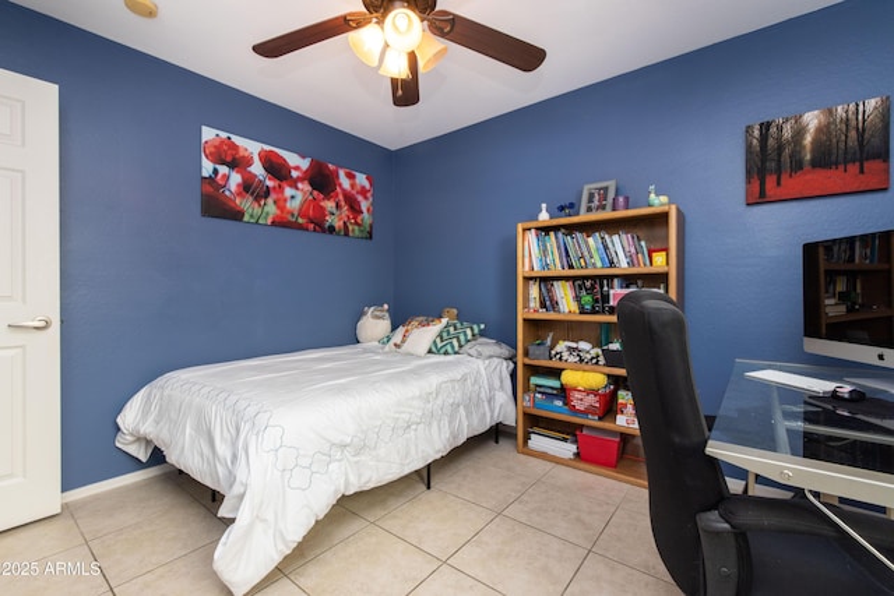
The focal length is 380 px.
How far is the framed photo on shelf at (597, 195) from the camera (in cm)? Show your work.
Edge pixels: (581, 196), (615, 196)
Actual span ≈ 22.8 cm
Apparent span = 615 - 581 = 34 px
Distance = focal length * actual span / apparent span = 380 * 22.8 / 34 = 254.8 cm
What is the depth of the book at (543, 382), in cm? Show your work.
Edge pixels: (529, 379), (561, 382)
Actual span ≈ 21.9 cm
Apparent span = sqrt((561 - 529)^2 + (382 - 379)^2) = 32 px
Distance = focal length * actual span / apparent span = 380 * 21.9 / 32 = 260.1 cm
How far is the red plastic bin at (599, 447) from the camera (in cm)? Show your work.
Edge pixels: (577, 447), (622, 447)
Actual span ≈ 27.9 cm
Apparent span = 622 - 577 = 45 px
Distance = focal length * actual span / apparent span = 380 * 27.9 / 45 = 235.6 cm
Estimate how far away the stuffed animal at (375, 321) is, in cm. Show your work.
Edge pixels: (374, 305), (374, 342)
Actual span ≈ 32.6 cm
Apparent span = 342 - 305 = 37 px
Distance = focal length * actual span / apparent span = 380 * 32.6 / 37 = 334.8 cm
